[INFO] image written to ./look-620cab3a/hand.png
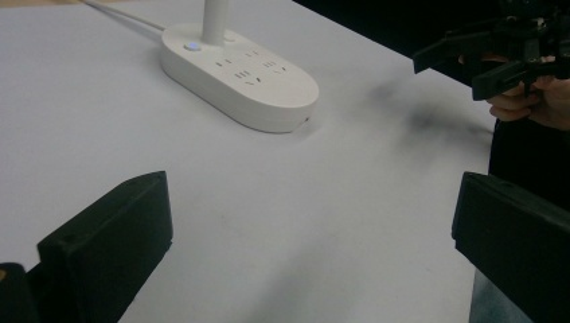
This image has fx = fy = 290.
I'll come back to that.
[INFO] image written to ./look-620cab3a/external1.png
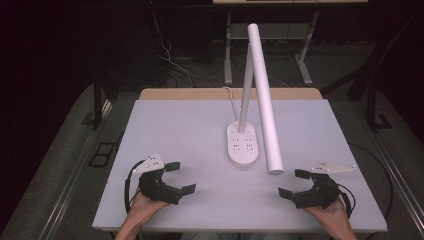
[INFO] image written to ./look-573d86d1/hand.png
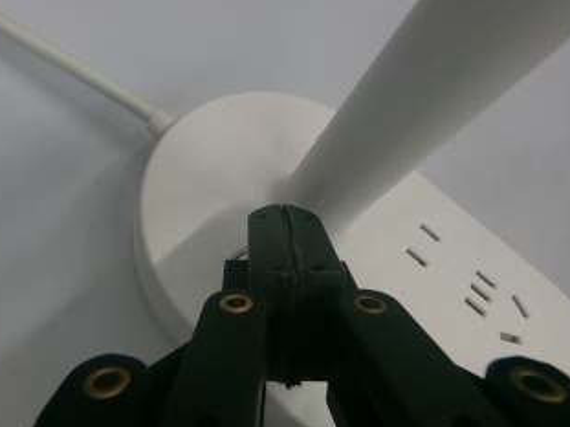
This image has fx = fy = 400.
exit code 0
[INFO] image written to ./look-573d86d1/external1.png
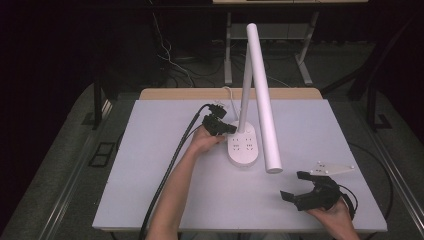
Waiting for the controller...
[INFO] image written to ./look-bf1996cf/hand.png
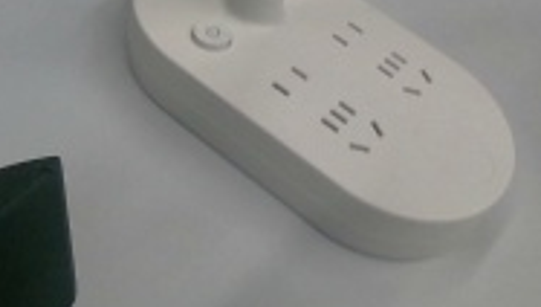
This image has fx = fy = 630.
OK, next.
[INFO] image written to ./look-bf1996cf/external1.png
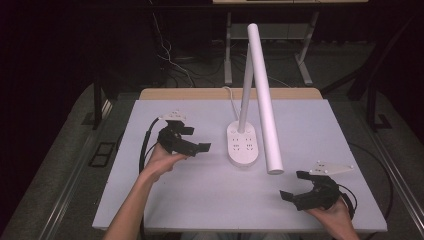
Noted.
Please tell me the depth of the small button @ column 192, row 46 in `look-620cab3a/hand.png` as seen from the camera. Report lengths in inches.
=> 11.2
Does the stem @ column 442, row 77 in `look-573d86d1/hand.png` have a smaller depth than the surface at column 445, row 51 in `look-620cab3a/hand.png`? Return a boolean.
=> True
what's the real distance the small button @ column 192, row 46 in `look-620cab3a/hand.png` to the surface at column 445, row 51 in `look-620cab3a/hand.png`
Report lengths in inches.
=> 11.1
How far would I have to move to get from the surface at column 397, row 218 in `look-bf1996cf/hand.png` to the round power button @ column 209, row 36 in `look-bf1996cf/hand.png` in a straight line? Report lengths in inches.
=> 4.0
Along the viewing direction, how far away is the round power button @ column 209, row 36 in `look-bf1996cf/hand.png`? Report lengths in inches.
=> 9.9
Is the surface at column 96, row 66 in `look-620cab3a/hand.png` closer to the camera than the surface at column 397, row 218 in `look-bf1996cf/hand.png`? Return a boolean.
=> False
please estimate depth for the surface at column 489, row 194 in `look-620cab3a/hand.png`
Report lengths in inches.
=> 2.9
